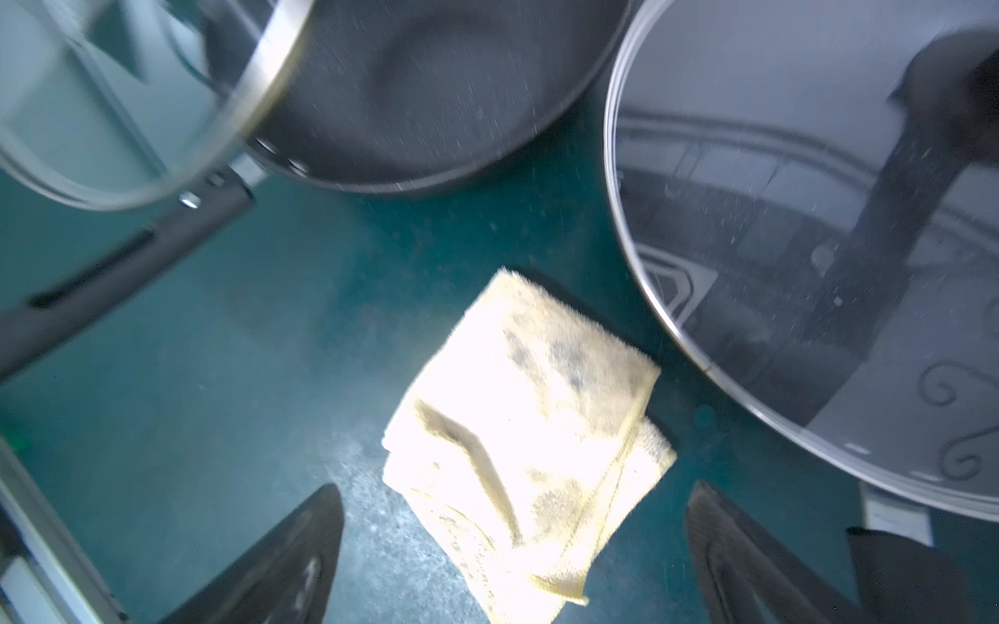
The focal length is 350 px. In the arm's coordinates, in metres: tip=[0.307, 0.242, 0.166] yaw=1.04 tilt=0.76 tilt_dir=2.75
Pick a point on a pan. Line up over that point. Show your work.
Pan: pixel (432, 98)
Going straight down, the gripper lands at: (535, 456)
Offset right in the image ≈ -0.082 m
Offset up in the image ≈ 0.267 m
Image right, in the arm's axes = (cos(yaw), sin(yaw)) = (cos(1.04), sin(1.04)) = (0.506, 0.862)
Image up, in the arm's axes = (-sin(yaw), cos(yaw)) = (-0.862, 0.506)
Move = offset right * image right + offset up * image up = -0.082 * (0.506, 0.862) + 0.267 * (-0.862, 0.506) = (-0.272, 0.064) m
New position = tip + move = (0.307, 0.242) + (-0.272, 0.064) = (0.035, 0.306) m
Length of the move = sqrt((-0.272)^2 + 0.064^2) = 0.279 m
Lined up to begin with (within 0.02 m)? 0.279 >= 0.02, so no
